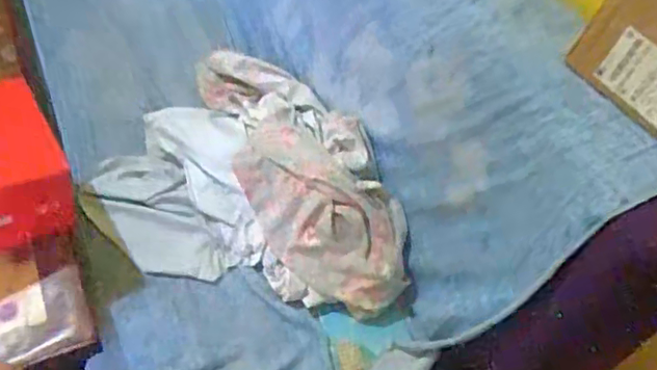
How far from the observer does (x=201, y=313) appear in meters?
1.114

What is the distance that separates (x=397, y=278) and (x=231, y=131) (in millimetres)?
455

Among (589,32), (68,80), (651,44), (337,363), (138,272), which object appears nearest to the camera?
(651,44)

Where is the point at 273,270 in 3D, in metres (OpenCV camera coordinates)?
(-0.099, 0.155, 1.133)

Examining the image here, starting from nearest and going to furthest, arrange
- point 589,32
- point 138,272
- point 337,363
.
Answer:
point 589,32 < point 337,363 < point 138,272

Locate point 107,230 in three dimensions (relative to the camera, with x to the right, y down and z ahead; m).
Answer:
(-0.420, 0.086, 1.188)

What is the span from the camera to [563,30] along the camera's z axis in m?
0.858

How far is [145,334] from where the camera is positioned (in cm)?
107.4

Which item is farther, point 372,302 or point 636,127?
point 372,302

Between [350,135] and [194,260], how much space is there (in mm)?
373

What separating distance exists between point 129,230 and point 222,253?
0.193 metres

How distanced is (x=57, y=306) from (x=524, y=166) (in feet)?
2.431

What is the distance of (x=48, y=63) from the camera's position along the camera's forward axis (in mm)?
1603

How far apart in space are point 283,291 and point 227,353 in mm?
149

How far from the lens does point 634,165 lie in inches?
29.37

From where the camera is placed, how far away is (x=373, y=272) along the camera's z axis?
3.564 feet

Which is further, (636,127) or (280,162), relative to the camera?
(280,162)

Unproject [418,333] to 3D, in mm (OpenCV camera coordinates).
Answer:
(150, 246, 1040)

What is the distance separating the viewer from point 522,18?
36.09 inches

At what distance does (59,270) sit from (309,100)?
0.557m

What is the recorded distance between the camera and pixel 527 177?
86.9cm

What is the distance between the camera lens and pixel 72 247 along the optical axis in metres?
1.040

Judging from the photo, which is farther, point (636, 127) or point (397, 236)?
point (397, 236)
